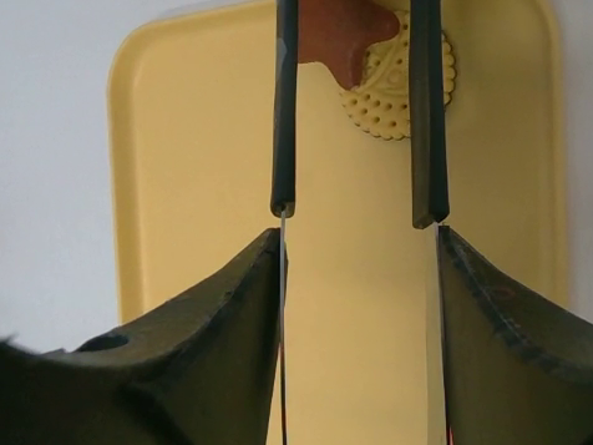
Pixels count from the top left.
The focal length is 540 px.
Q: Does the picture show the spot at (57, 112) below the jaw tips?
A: no
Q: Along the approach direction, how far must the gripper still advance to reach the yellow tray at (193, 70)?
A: 12.8 centimetres
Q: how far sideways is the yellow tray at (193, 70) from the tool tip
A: left by 8.4 centimetres
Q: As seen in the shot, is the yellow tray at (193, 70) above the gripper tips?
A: yes
